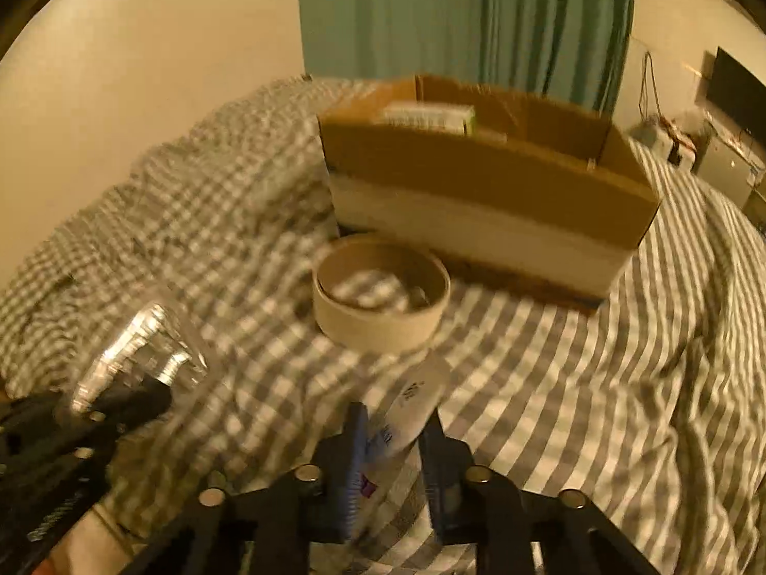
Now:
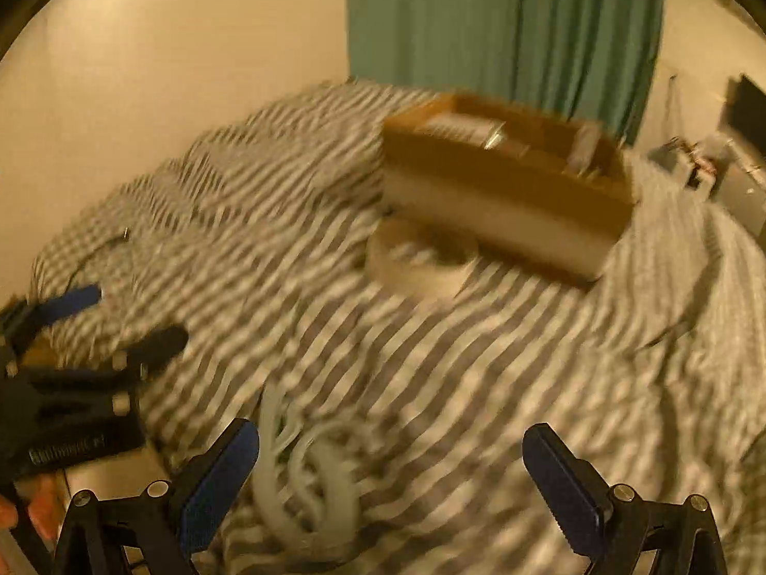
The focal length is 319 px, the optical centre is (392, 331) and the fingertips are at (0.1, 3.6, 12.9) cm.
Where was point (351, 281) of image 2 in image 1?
[295, 333]
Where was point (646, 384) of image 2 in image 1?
[666, 428]
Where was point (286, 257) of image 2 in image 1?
[221, 301]
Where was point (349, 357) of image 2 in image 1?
[299, 439]
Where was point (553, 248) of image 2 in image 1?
[550, 264]
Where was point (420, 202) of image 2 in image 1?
[377, 217]
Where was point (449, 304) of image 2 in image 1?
[421, 354]
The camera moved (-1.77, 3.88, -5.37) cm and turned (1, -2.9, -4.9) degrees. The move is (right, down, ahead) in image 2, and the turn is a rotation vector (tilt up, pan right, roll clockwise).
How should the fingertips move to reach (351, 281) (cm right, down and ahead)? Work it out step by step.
Same point in image 1: (295, 333)
Lens distortion: small
With the camera's turn undone = (295, 333) rotated by (-1, 2.9, 4.9) degrees = (312, 331)
Disparity in y = 331 - 281 = 50 px
Pixels from centre = 331 - 331 = 0 px
Depth = (focal length × move down - pixels from centre × move ahead) / disparity = (319 × 3.88 - 0 × (-5.37)) / 50 = (1237.72 - 0) / 50 = 1237.72 / 50 = 24.8 cm
Right of the camera = (x - centre x) × depth / focal length = (351 - 392) × 24.8 / 319 = -3.2 cm
Down from the camera = (y - centre y) × depth / focal length = (281 - 331) × 24.8 / 319 = -3.9 cm
From the fingertips = (right, down, depth) - fingertips = (-3.2, -3.9, 24.8) - (0.1, 3.6, 12.9) = (-3.3, -7.5, 11.9) cm
Between the fingers? no
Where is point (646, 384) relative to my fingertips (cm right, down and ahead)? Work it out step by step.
Same point in image 1: (666, 428)
Lens distortion: too large to triangulate
Estimated depth ≈ 18.4 cm
Right of the camera ≈ 19.5 cm
Down from the camera ≈ 4.1 cm
From the fingertips = (right, down, depth) - fingertips = (19.5, 4.1, 18.4) - (0.1, 3.6, 12.9) = (19.4, 0.5, 5.5) cm
Between the fingers? no
